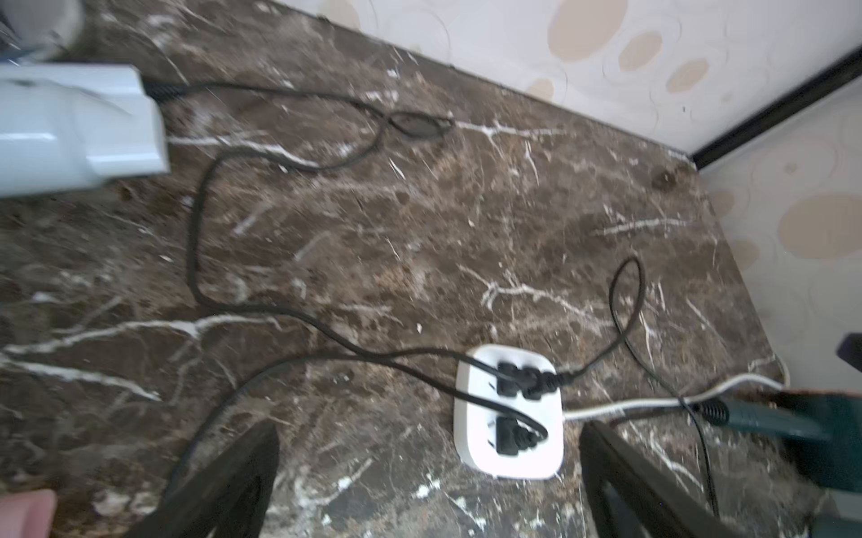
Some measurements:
Tell me if the square white power strip is further right than the fingers. (yes/no)
Answer: yes
Guess how far the square white power strip is from the lens. Give it in inches.
Answer: 10.0 inches
In which direction and by how much should the end effector translate sideways to align with the black plug at pixel [516, 440] (inches)?
Answer: 2.8 inches to the right
After going 4.8 inches forward, am I still short of the black plug at pixel [516, 440]? (yes/no)
Answer: no
Which way in the onboard image, up or down, gets the tool pointing at the black plug at pixel [516, 440]?
Answer: down
In the gripper's frame of reference, is the square white power strip up or down from the jaws' axis, and how much (inches)?
Answer: 6.4 inches down
